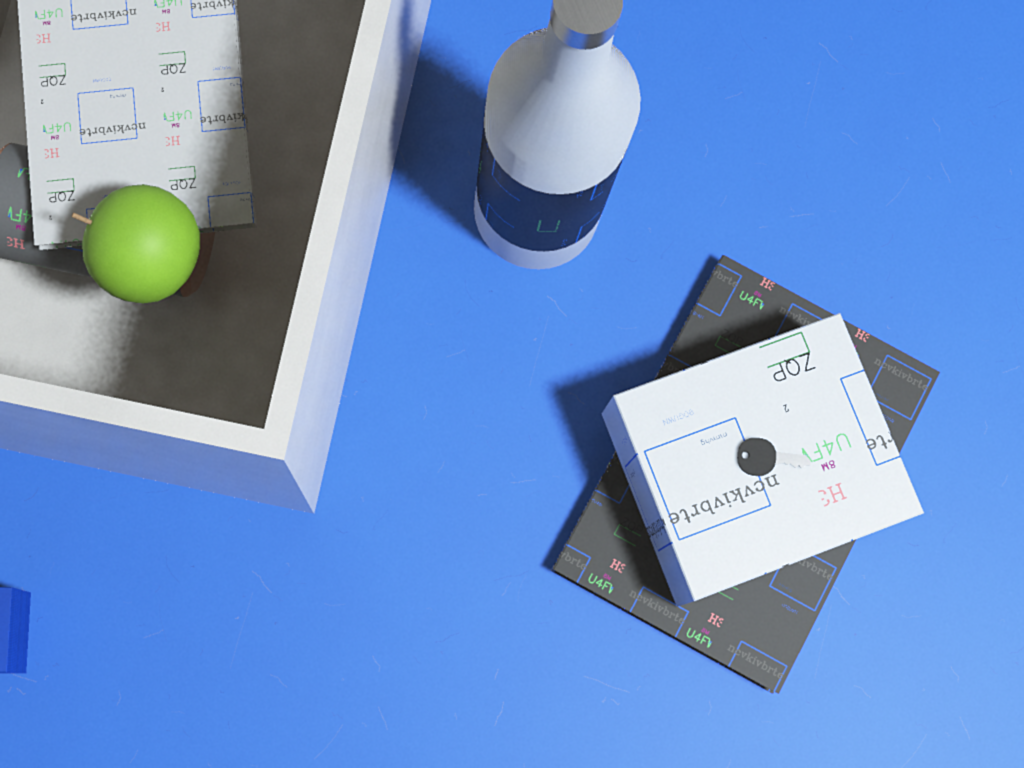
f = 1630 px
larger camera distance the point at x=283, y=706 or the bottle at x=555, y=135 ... The point at x=283, y=706.
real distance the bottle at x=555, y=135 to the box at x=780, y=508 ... 24.8 centimetres.
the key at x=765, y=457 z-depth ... 88.6 centimetres.
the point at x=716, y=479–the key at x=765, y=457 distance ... 2.9 centimetres.
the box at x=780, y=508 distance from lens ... 88.4 centimetres.
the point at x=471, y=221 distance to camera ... 98.4 centimetres.
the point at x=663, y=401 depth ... 89.2 centimetres.
